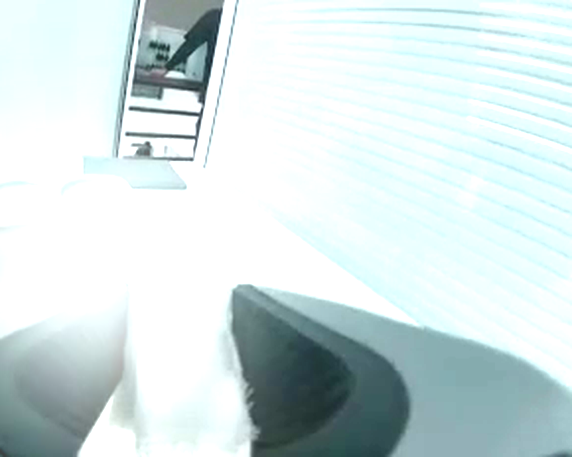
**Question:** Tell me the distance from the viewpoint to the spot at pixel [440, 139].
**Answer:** The range from the camera to the spot at pixel [440, 139] is 40.5 centimeters.

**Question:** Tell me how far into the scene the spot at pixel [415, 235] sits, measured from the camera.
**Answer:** In this image, the depth of the spot at pixel [415, 235] is roughly 45.7 centimeters.

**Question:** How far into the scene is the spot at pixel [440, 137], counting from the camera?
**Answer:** In camera coordinates, the spot at pixel [440, 137] has a depth of 40.4 centimeters.

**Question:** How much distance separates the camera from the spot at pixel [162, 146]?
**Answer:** From the viewpoint of this photo, the spot at pixel [162, 146] is 193.5 centimeters away.

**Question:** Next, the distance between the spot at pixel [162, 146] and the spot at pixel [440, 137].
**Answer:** The spot at pixel [162, 146] and the spot at pixel [440, 137] are 192.3 centimeters apart.

